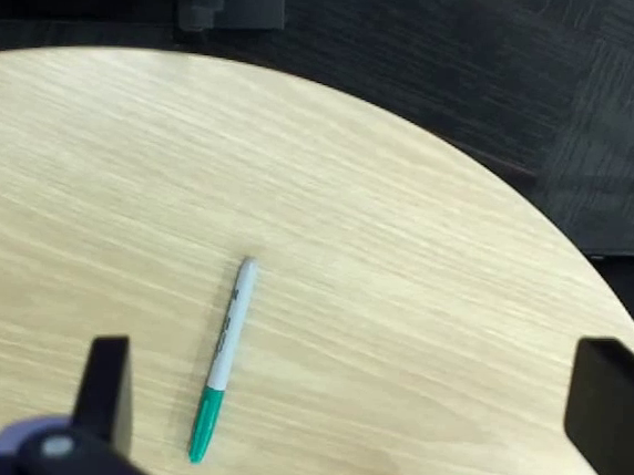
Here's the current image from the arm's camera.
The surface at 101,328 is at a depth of 48.8 cm.
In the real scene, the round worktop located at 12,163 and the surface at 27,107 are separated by 3.3 cm, point to point.
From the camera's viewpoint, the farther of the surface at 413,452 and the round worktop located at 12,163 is the surface at 413,452.
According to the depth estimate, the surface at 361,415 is 55.6 cm from the camera.
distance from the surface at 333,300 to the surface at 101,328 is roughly 15.2 cm
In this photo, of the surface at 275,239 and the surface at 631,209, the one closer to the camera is the surface at 275,239.
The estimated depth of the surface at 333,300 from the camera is 53.9 cm.
